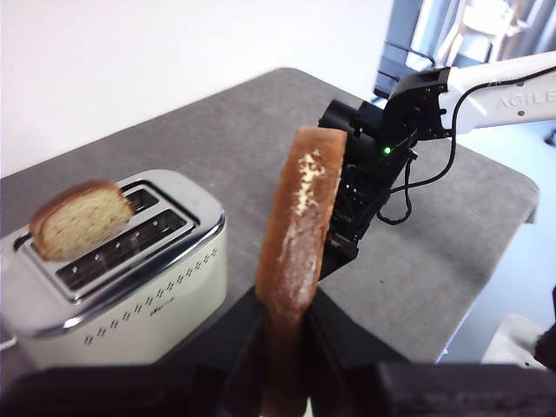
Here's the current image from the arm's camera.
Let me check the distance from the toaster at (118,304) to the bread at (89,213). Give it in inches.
Around 4.5 inches.

